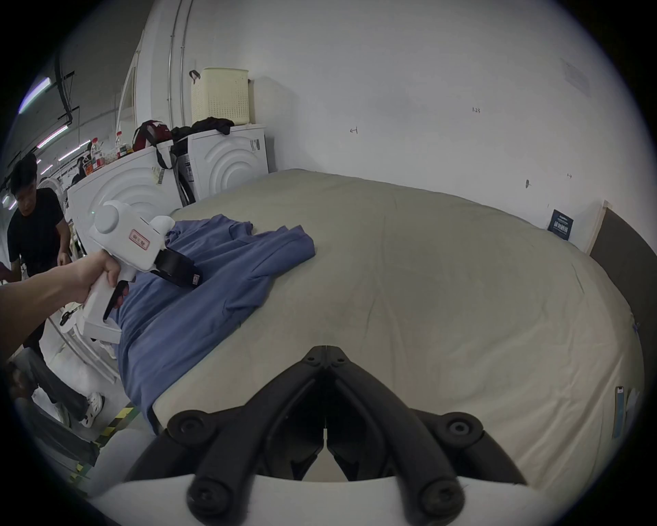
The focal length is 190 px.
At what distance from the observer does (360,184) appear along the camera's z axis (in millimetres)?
817

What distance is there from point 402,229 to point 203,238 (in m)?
0.493

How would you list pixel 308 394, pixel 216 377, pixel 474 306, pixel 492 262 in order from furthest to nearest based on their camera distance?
1. pixel 492 262
2. pixel 474 306
3. pixel 216 377
4. pixel 308 394

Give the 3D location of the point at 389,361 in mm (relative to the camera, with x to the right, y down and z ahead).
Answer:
(69, 112, 198)

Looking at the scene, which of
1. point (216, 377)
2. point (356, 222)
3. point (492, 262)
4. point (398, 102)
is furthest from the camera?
point (398, 102)

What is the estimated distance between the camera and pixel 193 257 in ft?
1.152

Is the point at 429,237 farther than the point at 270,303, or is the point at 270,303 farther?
the point at 429,237

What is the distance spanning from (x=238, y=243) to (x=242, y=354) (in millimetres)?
244

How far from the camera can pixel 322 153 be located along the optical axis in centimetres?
109.3

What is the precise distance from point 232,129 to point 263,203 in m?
0.688

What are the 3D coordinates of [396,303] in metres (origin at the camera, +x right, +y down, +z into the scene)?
(0.098, 0.058, 0.266)

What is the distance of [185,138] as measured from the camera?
0.662m

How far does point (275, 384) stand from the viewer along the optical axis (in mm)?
69

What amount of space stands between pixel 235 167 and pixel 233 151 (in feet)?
0.340

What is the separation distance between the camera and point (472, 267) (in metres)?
0.326

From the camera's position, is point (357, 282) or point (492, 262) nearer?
point (357, 282)

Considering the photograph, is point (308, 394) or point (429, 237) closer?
point (308, 394)

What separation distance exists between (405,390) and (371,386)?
0.147m

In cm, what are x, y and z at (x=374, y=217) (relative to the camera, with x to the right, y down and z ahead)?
(12.5, -12.5, 50.8)

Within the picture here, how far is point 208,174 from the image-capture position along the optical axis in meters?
0.840

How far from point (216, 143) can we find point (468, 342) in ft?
4.095

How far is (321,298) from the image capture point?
28.1 cm

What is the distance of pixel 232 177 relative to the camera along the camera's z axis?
0.987 m
